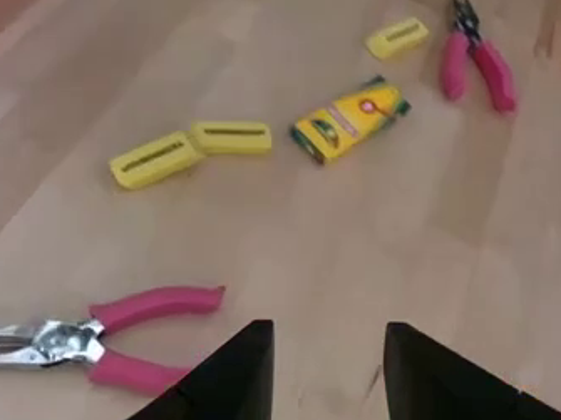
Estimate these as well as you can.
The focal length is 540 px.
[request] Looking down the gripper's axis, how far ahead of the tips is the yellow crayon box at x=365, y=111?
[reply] 33.5 cm
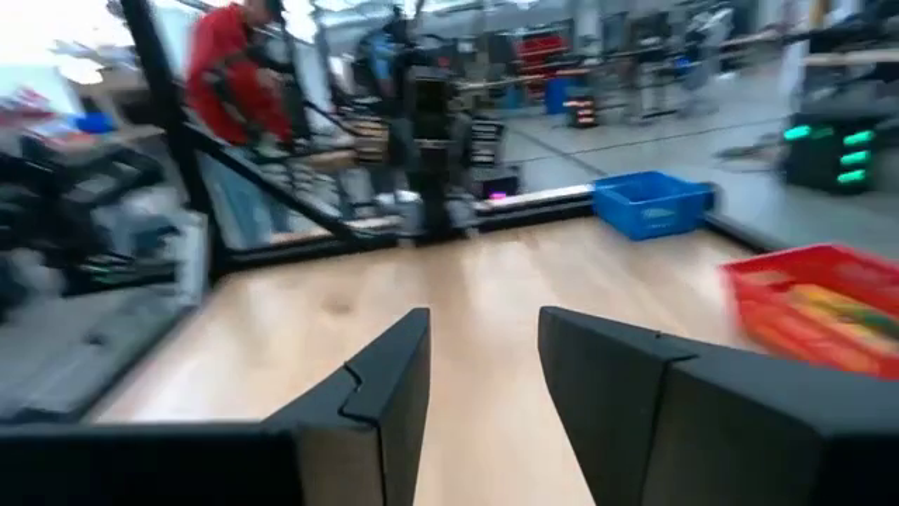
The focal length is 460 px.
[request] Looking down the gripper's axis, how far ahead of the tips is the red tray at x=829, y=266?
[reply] 28.0 cm
